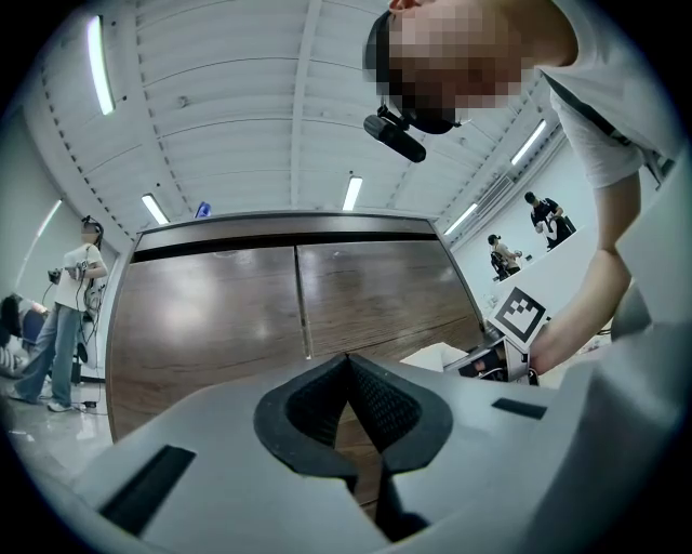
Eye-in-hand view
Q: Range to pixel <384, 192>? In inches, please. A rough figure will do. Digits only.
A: 117
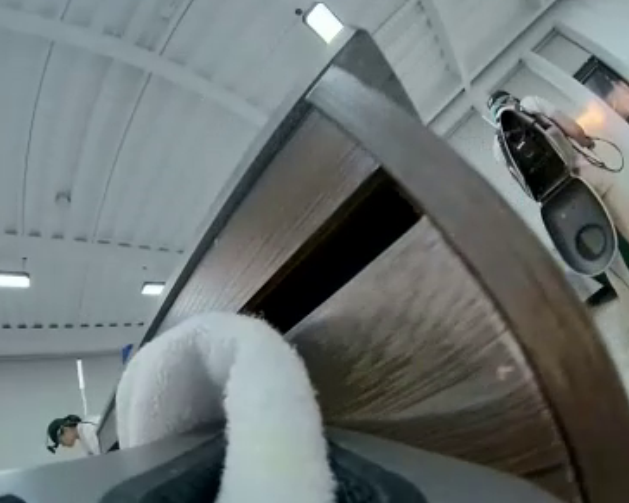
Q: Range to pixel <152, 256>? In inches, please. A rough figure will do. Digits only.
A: 111
